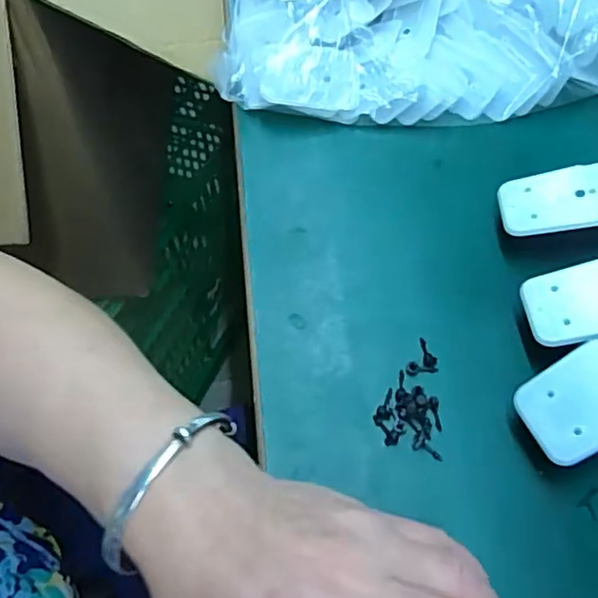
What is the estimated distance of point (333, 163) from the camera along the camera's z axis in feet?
1.376

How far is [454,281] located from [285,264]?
0.342 ft

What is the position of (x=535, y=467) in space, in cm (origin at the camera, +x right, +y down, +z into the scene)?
(12.0, 8.5, 31.2)

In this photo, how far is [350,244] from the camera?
1.265 ft

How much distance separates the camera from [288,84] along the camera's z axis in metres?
0.416

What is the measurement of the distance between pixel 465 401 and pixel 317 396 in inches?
3.12

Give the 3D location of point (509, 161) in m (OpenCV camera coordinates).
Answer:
(0.147, -0.096, 0.412)

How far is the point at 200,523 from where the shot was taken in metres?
0.223

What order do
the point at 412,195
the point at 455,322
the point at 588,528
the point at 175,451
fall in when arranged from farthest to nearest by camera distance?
1. the point at 412,195
2. the point at 455,322
3. the point at 588,528
4. the point at 175,451

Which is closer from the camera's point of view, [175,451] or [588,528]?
[175,451]

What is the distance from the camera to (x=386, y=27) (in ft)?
1.440

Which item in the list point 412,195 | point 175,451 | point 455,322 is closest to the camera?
point 175,451

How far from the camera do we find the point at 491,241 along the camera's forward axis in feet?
1.246

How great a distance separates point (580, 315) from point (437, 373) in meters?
0.082

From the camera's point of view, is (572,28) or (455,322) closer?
(455,322)

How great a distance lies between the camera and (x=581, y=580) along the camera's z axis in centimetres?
28.6

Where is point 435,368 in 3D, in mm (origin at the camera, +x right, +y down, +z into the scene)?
(76, 38, 339)

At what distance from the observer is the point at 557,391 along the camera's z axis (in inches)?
11.87

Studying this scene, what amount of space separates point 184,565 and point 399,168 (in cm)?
28.8

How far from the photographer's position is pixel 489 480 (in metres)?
0.311

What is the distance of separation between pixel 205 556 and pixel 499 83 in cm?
36.7

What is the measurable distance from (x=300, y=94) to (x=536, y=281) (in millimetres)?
206

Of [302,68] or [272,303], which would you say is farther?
[302,68]
